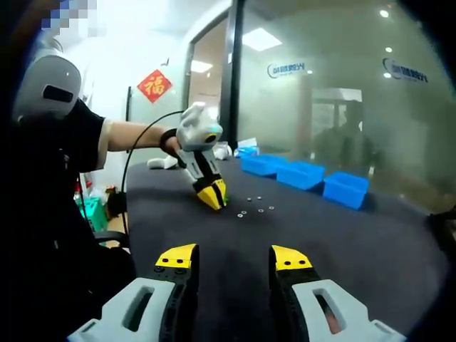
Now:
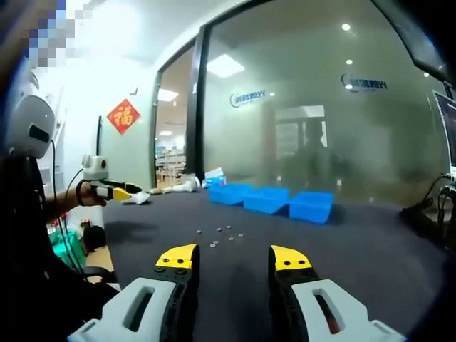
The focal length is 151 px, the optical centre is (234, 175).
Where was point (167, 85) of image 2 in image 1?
[199, 56]
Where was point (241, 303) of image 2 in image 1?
[263, 284]
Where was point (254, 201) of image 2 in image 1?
[288, 175]
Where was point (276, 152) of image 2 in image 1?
[311, 130]
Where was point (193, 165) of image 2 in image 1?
[226, 134]
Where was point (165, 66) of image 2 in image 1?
[197, 37]
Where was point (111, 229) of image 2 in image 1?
[133, 195]
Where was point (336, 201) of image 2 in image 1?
[370, 190]
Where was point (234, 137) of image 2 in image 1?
[270, 109]
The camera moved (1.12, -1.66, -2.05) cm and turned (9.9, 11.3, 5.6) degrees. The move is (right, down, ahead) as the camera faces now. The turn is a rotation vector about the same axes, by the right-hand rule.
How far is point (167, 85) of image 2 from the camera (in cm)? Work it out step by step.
In image 1: (199, 56)
Lens distortion: too large to triangulate
Depth by eye ≈ 148.5 cm
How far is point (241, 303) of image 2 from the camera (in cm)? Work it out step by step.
In image 1: (263, 284)
Lens distortion: too large to triangulate
Depth by eye ≈ 13.1 cm
